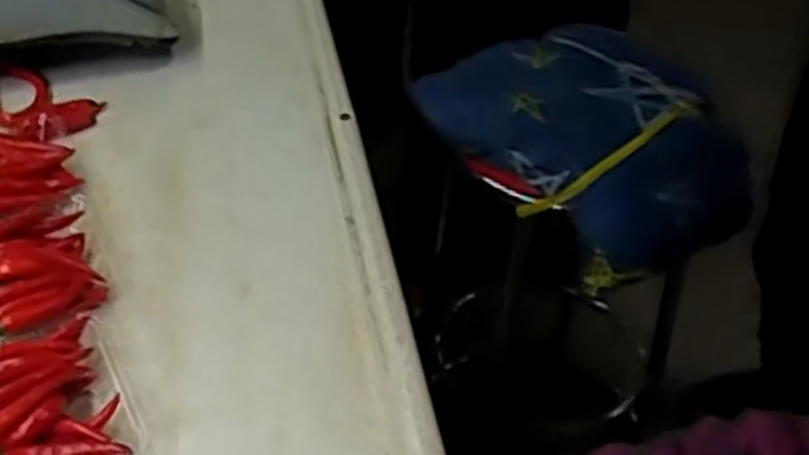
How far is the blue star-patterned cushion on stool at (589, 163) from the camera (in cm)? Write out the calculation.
Edges: (495, 43), (702, 250)
Real size across the view ≈ 34.2 cm
Apparent size = √((702 - 495)² + (250 - 43)²) = 293 px
Focal length ≈ 910 px
Distance = focal length · real size / apparent size = 910 · 34.2 / 293 = 106.2 cm
